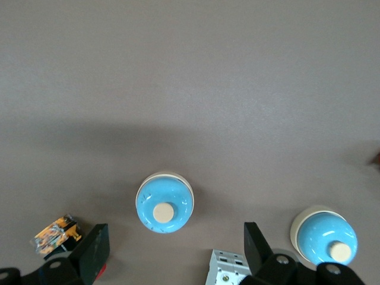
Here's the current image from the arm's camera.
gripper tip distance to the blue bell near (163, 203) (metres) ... 0.06
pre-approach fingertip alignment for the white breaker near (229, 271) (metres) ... right 0.05, down 0.08
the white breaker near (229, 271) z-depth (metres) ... 0.23
